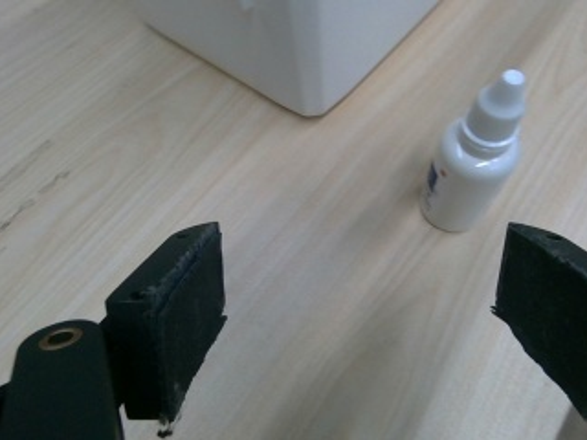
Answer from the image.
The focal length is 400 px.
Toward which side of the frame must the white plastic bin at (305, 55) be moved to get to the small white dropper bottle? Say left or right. right
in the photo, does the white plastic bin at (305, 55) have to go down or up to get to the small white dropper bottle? down
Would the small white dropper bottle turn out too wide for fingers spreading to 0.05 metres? nope
